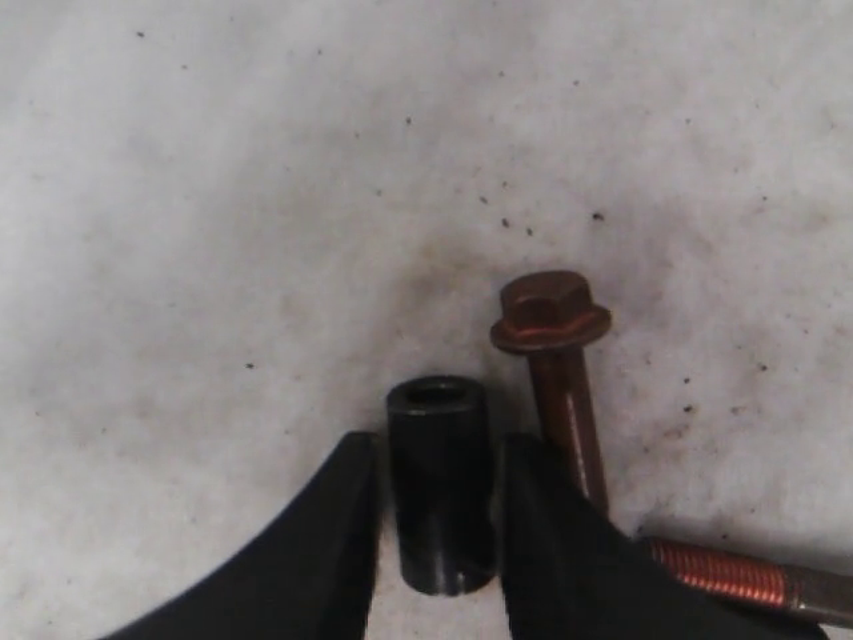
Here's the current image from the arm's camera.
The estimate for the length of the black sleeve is 4 cm.
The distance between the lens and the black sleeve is 11 cm.
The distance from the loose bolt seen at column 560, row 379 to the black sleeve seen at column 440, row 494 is 3 cm.
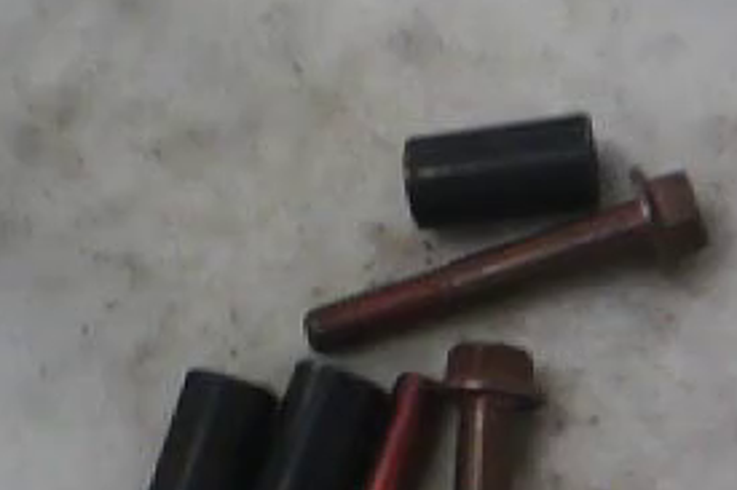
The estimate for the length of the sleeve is 3 cm.
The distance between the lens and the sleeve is 23 cm.
